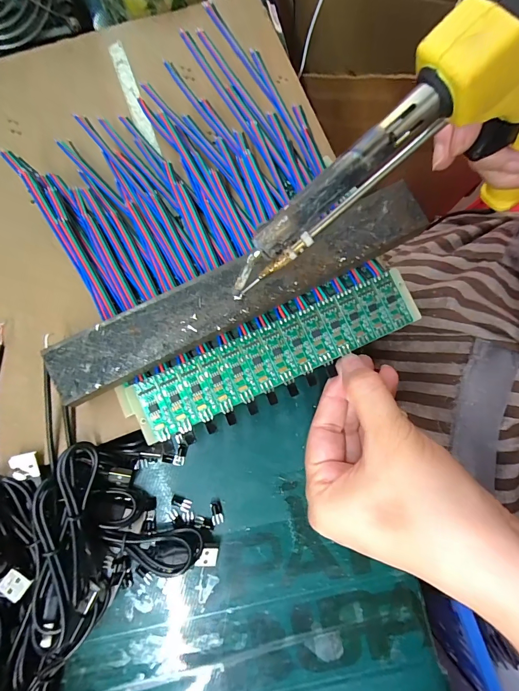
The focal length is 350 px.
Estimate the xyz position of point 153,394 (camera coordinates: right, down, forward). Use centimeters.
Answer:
(-5.6, 2.6, 18.5)

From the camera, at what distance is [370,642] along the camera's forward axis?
19.5cm

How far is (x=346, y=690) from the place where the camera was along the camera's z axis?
7.45 inches

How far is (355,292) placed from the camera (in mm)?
201

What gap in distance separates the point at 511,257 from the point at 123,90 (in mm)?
297

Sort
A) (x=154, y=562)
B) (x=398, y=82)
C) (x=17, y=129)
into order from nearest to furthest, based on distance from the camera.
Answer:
(x=154, y=562)
(x=17, y=129)
(x=398, y=82)

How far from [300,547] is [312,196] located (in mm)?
190

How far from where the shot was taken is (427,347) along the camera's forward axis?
275 mm

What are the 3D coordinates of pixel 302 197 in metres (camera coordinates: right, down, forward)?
(0.018, -0.061, 0.145)

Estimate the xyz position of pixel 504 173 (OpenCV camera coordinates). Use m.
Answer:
(0.139, -0.098, 0.199)

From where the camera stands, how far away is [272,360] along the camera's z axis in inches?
7.59

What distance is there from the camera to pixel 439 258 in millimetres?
282

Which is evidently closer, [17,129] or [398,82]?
[17,129]

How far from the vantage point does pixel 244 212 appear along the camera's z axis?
0.671ft

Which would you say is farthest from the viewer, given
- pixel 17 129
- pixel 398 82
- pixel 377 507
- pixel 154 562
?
pixel 398 82

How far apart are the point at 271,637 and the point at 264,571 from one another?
33mm

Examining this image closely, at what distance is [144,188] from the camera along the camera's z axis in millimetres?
202

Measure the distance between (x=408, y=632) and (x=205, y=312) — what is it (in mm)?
210

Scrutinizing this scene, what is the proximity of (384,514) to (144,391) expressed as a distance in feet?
0.42

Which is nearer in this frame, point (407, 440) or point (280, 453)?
point (407, 440)

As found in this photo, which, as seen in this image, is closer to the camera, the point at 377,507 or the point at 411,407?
the point at 377,507

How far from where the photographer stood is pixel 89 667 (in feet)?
0.63

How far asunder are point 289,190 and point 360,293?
7.8cm
